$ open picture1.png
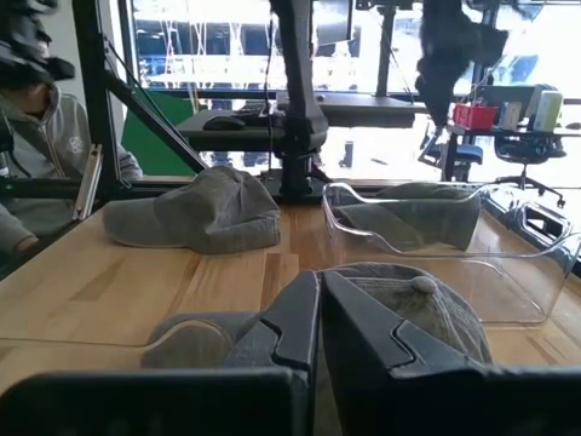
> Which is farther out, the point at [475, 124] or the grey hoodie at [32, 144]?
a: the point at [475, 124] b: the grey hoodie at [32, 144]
a
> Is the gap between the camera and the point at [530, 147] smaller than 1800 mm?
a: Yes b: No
b
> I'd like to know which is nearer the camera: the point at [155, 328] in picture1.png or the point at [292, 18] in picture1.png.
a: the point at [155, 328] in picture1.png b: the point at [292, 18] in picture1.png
a
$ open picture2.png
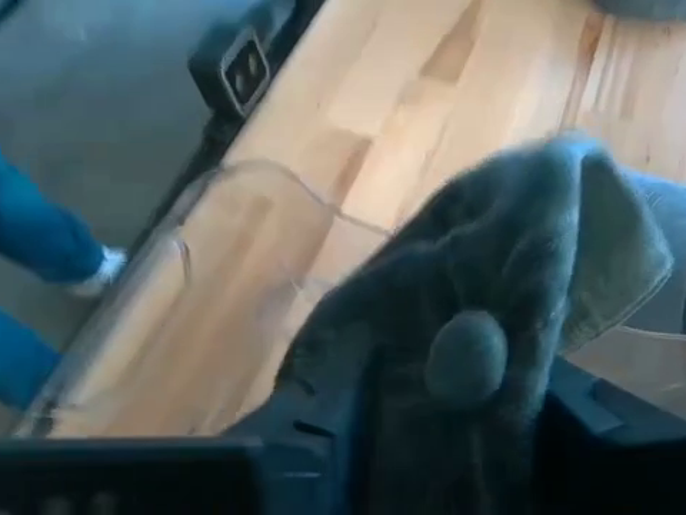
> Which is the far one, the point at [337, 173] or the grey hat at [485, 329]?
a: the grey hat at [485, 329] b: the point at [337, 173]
b
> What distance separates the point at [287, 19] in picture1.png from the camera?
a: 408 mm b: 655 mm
b
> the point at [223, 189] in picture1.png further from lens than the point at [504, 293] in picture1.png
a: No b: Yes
b
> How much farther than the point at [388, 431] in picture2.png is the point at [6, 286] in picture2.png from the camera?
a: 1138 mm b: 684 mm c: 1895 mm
a
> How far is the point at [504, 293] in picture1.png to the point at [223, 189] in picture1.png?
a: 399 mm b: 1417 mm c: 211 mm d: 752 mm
a
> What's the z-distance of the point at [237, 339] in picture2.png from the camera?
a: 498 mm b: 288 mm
b
